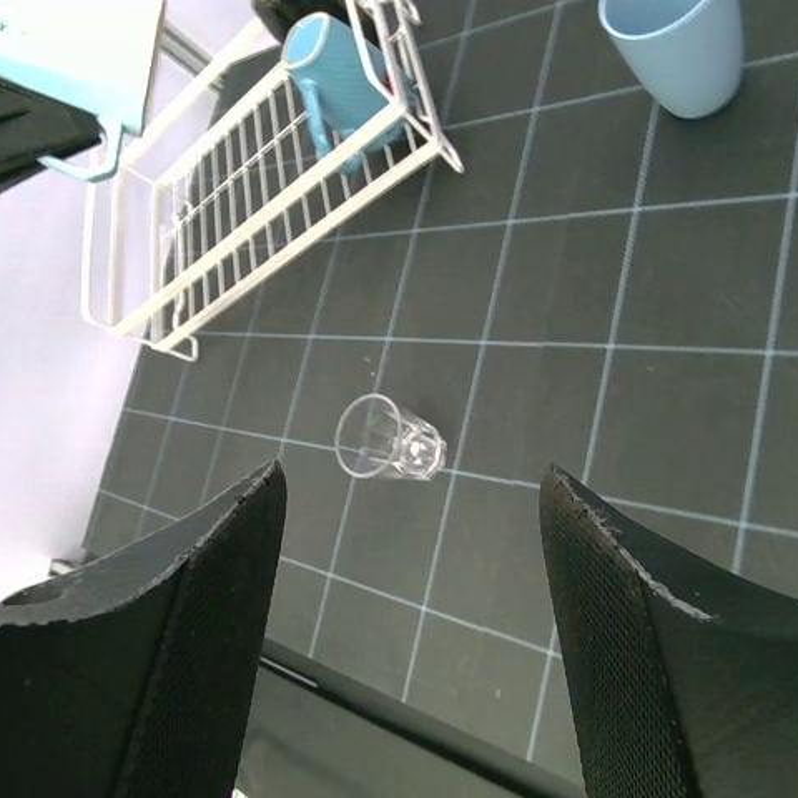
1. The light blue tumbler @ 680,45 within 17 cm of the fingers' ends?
no
